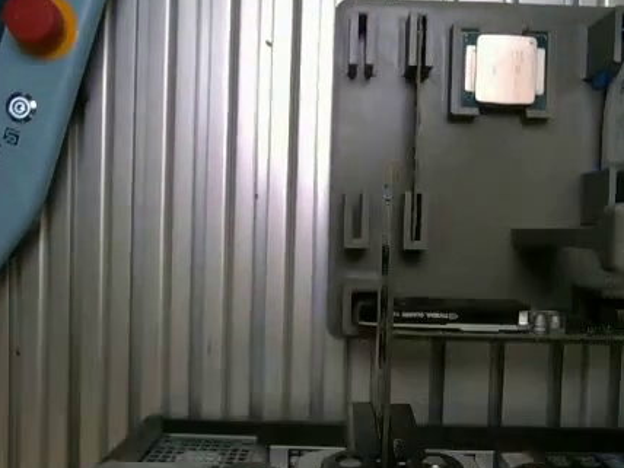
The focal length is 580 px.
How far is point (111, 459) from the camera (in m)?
0.319
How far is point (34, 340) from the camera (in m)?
0.375
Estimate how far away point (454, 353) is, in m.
0.380
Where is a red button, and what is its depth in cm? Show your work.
Pixel: (32, 18)
Endpoints: (14, 38), (54, 4)
Apparent span = √((54 − 14)² + (38 − 4)²) = 52 px
True span ≈ 2.9 cm
Distance = focal length × true span ÷ apparent span = 580 × 2.9 ÷ 52 = 32.3 cm
